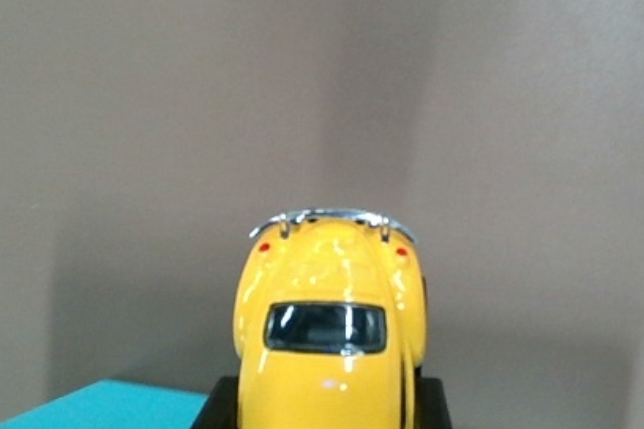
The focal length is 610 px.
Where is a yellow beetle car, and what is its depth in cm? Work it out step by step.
Pixel: (329, 319)
Opposite edges: (238, 388), (412, 389)
Size in the image = √((412 - 238)² + (389 - 388)²) = 174 px
True size ≈ 3.9 cm
Depth = focal length × true size / size in the image = 610 × 3.9 / 174 = 13.7 cm
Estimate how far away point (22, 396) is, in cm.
36.2
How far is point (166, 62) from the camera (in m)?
0.340
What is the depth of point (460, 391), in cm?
32.6
